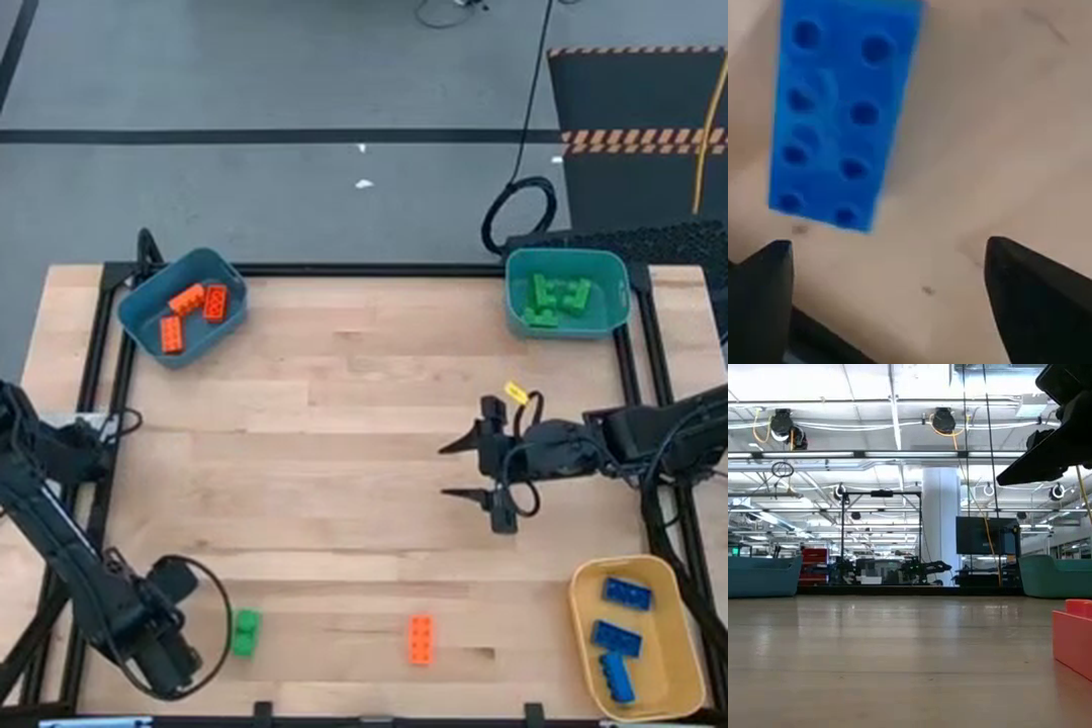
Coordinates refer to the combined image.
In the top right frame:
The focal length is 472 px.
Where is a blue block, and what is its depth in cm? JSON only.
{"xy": [841, 103], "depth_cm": 11.6}
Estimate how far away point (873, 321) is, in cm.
19.6
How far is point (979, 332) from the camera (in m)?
0.19
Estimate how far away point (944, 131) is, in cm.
14.1
